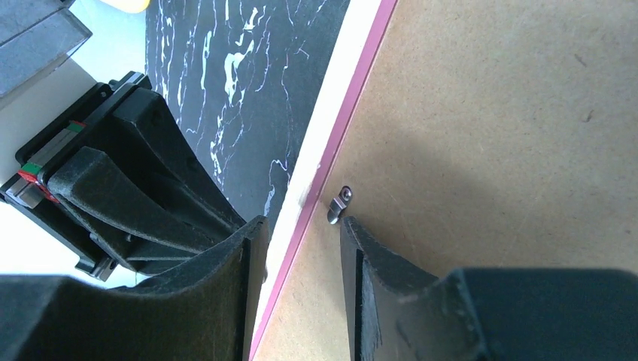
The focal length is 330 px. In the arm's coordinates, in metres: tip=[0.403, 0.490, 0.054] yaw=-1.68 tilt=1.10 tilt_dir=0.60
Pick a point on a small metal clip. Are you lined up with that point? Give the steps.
Small metal clip: pixel (339, 203)
Going straight down, the gripper lands at: (333, 216)
Error right in the picture ≈ 0.005 m
Error up in the picture ≈ 0.007 m
Picture right, in the arm's axes = (cos(yaw), sin(yaw)) = (cos(-1.68), sin(-1.68)) = (-0.109, -0.994)
Picture up, in the arm's axes = (-sin(yaw), cos(yaw)) = (0.994, -0.109)
Move = error right × picture right + error up × picture up = 0.005 × (-0.109, -0.994) + 0.007 × (0.994, -0.109) = (0.006, -0.006) m
Goal = tip + move = (0.403, 0.490) + (0.006, -0.006) = (0.409, 0.484) m
Distance to move = √(0.006² + (-0.006)²) = 0.008 m
Lined up (within 0.02 m)? 0.008 < 0.02, so yes
